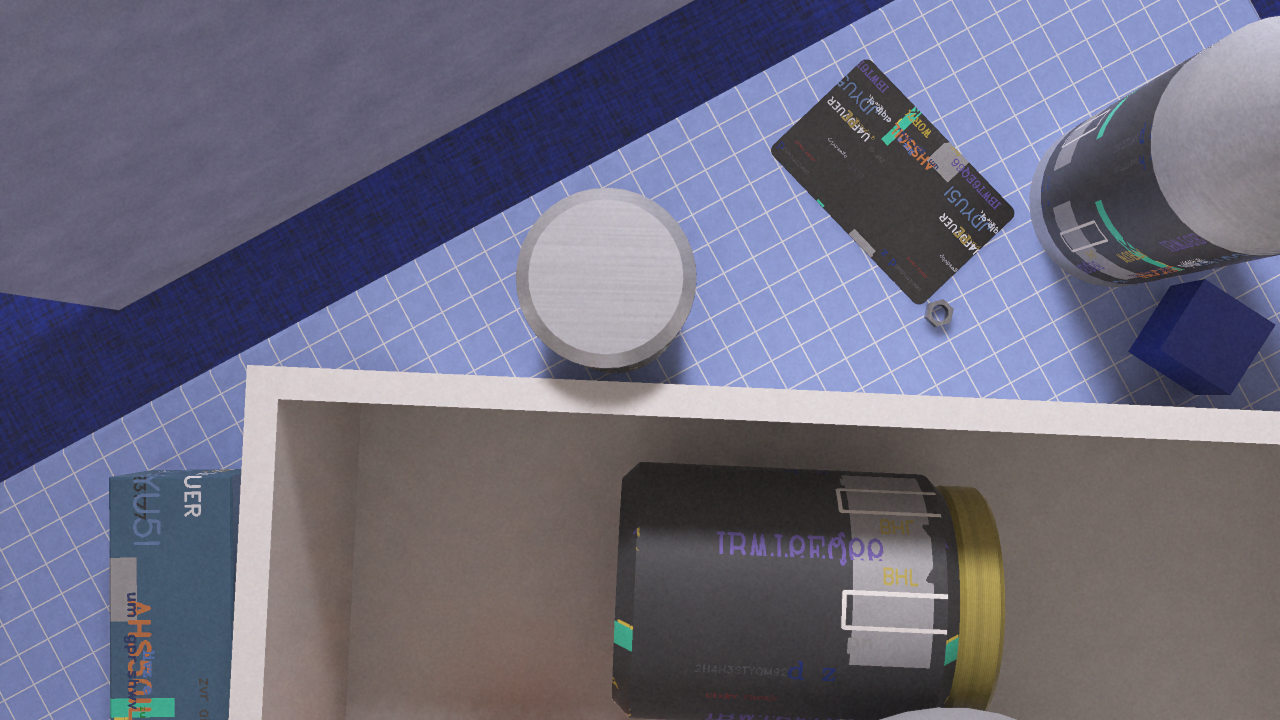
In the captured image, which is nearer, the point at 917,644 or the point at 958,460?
the point at 917,644

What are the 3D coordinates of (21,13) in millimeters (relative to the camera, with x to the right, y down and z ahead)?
(-336, -188, 704)

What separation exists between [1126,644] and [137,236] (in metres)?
0.96

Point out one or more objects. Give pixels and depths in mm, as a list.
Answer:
- nut (946, 308): 506 mm
- cube (1202, 338): 478 mm

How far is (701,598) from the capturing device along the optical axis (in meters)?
0.42

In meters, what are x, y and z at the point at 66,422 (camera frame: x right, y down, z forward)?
(-0.613, 0.067, 1.384)

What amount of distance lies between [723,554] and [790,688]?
4.9 cm

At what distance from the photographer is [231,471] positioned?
492mm

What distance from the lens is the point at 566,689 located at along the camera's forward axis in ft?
1.65

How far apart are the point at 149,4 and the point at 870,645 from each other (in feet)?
1.94

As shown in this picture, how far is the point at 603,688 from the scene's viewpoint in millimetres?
504

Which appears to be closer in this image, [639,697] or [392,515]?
[639,697]

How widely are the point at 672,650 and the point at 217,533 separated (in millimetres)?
173

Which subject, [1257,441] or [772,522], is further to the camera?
[772,522]

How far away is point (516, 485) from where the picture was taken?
1.658ft

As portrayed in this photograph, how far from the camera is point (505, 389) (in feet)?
1.28

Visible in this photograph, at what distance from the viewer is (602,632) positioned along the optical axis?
50.4 centimetres

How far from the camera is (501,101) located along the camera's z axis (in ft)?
4.53
